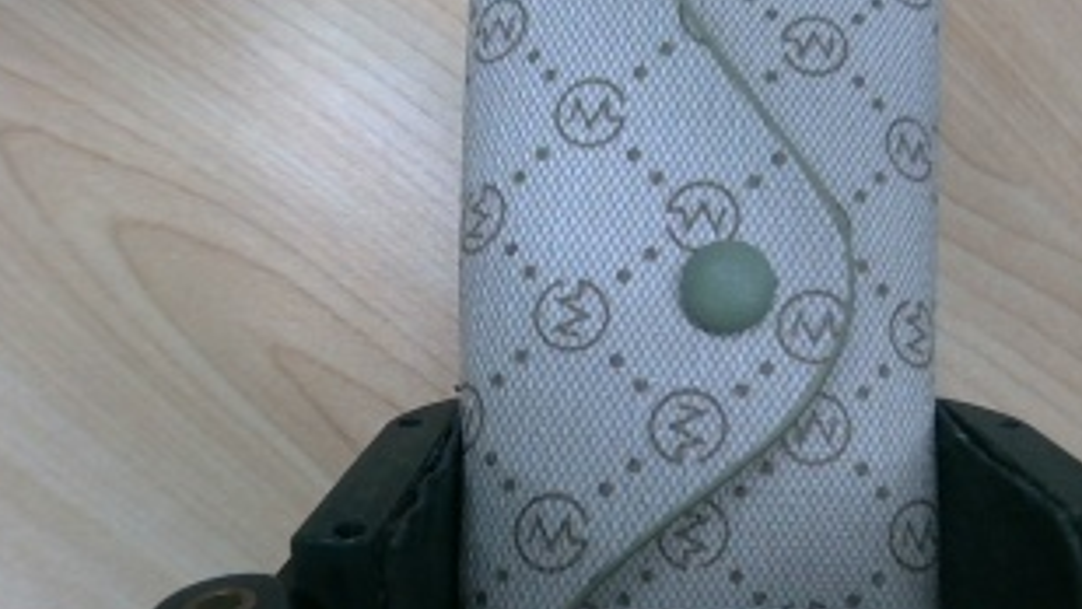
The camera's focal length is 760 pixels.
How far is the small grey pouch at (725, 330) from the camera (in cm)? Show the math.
True span ≈ 5.1 cm
Opposite edges: (463, 330), (929, 330)
Span in the image = 929 - 463 = 466 px
Distance from the camera = focal length × true span / span in the image = 760 × 5.1 / 466 = 8.3 cm
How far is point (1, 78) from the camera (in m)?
0.15
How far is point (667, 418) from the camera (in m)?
0.08
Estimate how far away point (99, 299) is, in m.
0.15
